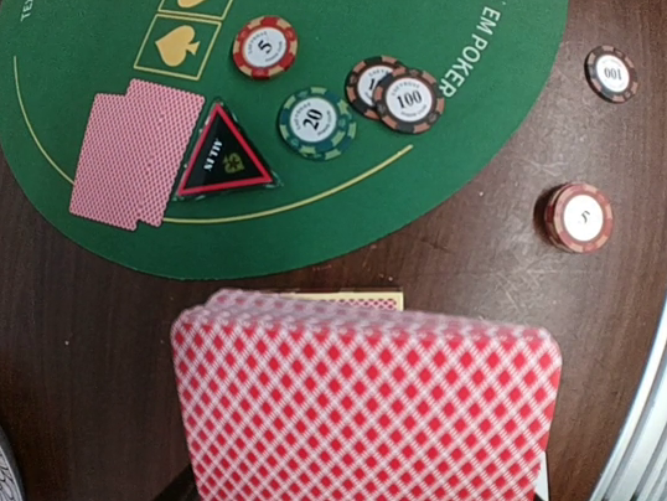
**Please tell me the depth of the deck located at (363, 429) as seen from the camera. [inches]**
About 2.3 in.

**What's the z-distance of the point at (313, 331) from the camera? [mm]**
About 59 mm.

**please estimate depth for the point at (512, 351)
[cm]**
About 5.3 cm.

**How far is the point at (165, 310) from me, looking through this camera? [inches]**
About 10.1 in.

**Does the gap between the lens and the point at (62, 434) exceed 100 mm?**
Yes.

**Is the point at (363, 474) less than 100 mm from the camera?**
Yes.

